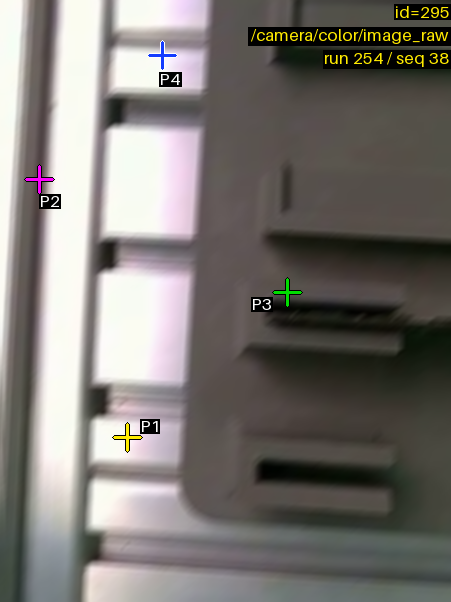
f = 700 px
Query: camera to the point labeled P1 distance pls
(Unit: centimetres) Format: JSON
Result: {"value_cm": 18.5}
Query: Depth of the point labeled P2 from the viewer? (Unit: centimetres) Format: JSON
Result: {"value_cm": 19.6}
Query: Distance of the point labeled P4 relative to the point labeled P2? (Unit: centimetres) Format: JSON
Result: {"value_cm": 4.7}
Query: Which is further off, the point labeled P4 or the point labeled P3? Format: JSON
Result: {"value": "point labeled P4"}
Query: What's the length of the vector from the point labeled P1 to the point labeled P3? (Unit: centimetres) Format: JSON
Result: {"value_cm": 6.1}
